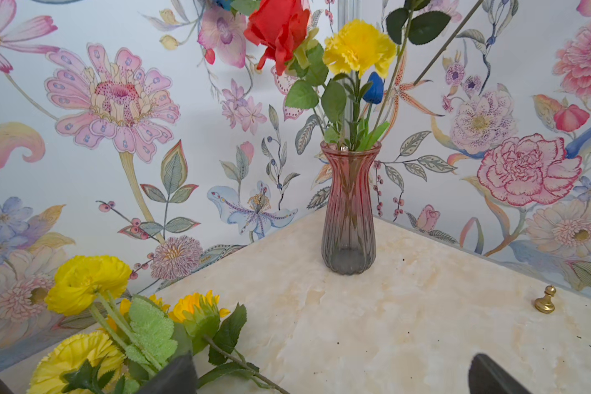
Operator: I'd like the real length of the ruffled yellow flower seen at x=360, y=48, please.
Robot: 7.6 centimetres
